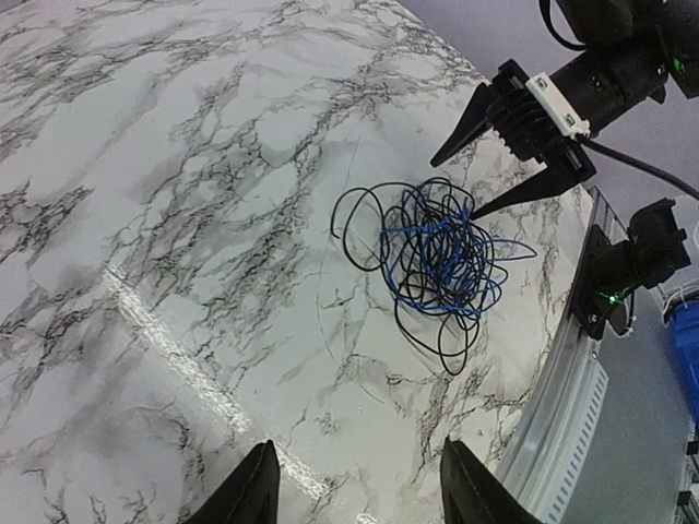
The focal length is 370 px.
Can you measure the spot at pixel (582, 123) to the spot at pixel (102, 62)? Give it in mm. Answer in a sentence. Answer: The real-world distance between the spot at pixel (582, 123) and the spot at pixel (102, 62) is approximately 407 mm.
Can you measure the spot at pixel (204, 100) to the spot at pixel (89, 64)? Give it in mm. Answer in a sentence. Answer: The real-world distance between the spot at pixel (204, 100) and the spot at pixel (89, 64) is approximately 129 mm.
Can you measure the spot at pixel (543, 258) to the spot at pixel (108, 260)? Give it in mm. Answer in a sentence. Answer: The real-world distance between the spot at pixel (543, 258) and the spot at pixel (108, 260) is approximately 428 mm.
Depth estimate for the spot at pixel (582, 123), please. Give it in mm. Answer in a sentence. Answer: The range from the camera to the spot at pixel (582, 123) is 209 mm.
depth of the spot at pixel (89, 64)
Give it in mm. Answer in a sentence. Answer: Looking through the camera, the spot at pixel (89, 64) is about 244 mm away.
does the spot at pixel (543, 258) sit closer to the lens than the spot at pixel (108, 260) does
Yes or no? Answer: No
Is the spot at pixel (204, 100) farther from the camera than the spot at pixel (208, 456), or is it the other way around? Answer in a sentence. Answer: Of the spot at pixel (204, 100) and the spot at pixel (208, 456), the more distant from the viewpoint is the spot at pixel (204, 100).
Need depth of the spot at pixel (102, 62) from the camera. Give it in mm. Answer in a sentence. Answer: Along the camera's viewing axis, the spot at pixel (102, 62) is 250 mm out.
